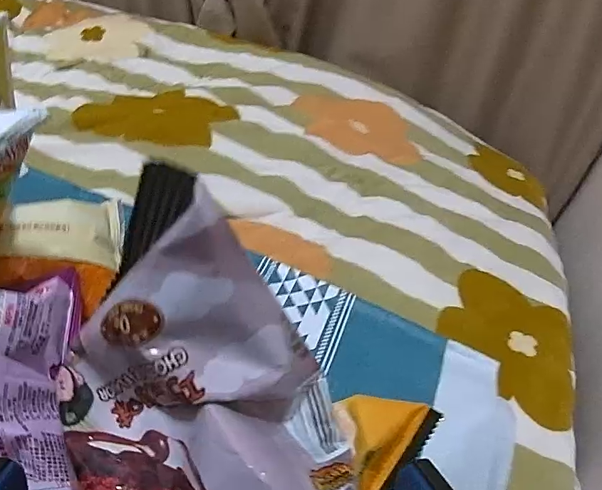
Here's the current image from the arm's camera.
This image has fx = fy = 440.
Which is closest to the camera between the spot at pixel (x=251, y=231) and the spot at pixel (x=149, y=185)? The spot at pixel (x=149, y=185).
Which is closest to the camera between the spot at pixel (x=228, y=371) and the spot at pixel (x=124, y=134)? The spot at pixel (x=228, y=371).
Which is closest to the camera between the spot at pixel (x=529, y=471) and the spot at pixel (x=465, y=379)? The spot at pixel (x=465, y=379).
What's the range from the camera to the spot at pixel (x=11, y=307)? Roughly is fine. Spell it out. Fifteen centimetres.
